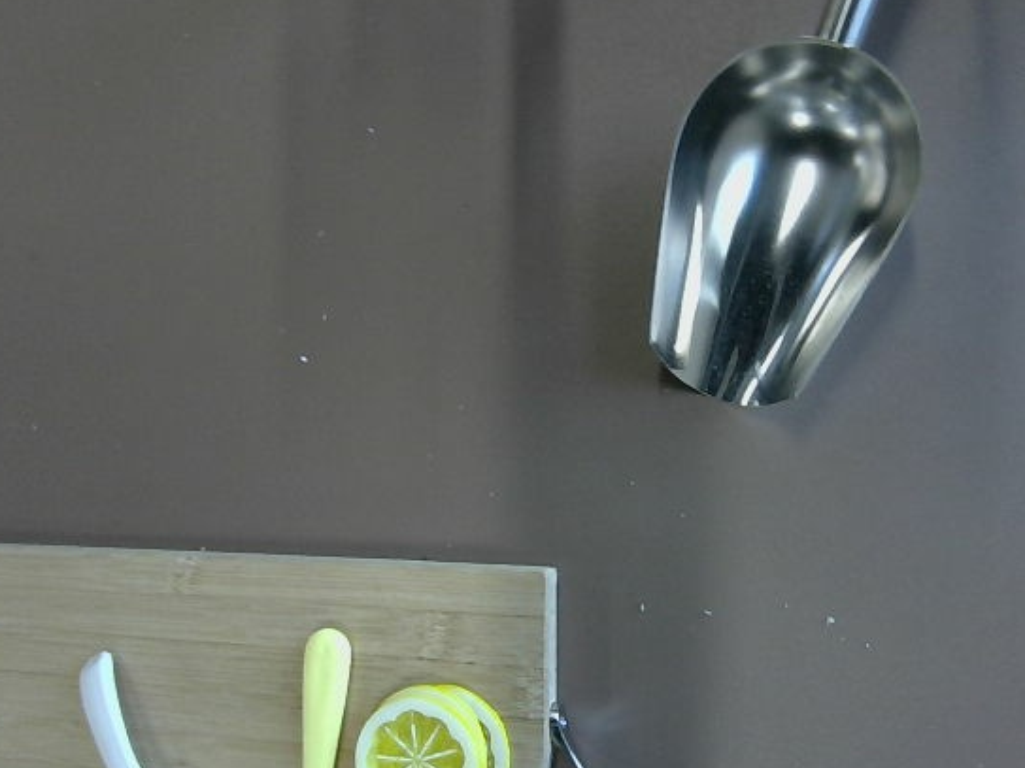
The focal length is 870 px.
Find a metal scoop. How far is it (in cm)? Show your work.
Pixel: (797, 151)
Edges: (685, 121), (899, 228)
Apparent span = √((899 - 685)² + (228 - 121)²) = 239 px
Physical span ≈ 9.6 cm
Depth = focal length × physical span / apparent span = 870 × 9.6 / 239 = 34.9 cm
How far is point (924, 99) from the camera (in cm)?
37.8
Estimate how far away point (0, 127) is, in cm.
49.1
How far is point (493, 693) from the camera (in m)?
0.389
